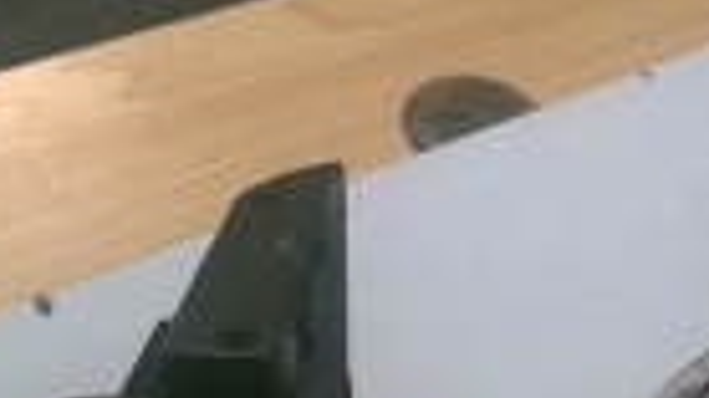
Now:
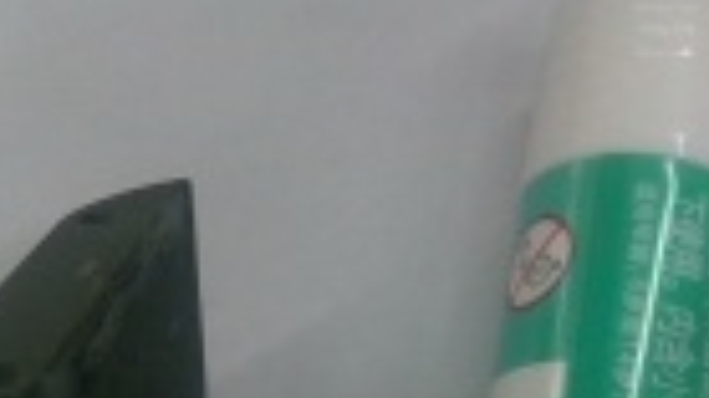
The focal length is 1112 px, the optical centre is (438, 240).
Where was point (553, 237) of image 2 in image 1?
out of view
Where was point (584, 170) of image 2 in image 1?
out of view
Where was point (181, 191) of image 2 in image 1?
on the gripper
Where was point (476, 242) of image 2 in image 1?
out of view
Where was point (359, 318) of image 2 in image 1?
out of view
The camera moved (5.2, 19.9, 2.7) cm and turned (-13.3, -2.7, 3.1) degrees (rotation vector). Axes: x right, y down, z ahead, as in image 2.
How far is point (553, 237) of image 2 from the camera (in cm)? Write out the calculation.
Same point in image 1: out of view, so can't triangulate
Estimated depth ≈ 10.9 cm
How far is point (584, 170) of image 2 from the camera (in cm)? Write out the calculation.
Same point in image 1: out of view, so can't triangulate
Estimated depth ≈ 11.0 cm
